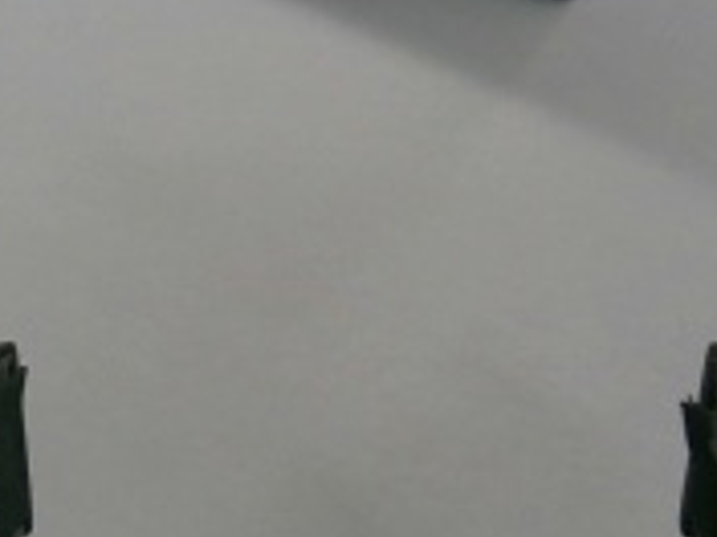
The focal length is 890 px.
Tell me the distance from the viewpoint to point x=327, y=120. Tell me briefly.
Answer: Close to 21.2 cm.
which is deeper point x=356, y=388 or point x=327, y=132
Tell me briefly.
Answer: That would be point x=327, y=132.
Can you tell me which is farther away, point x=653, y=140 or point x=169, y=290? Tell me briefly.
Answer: Looks like point x=653, y=140.
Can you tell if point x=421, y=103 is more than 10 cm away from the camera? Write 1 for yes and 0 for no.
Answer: 1
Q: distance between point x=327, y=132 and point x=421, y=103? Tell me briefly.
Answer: 2.6 cm
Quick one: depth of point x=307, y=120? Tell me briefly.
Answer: Depth: 21.1 cm.
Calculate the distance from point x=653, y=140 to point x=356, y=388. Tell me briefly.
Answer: About 10.4 cm apart.
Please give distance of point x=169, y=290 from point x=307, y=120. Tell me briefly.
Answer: I get 5.8 cm.
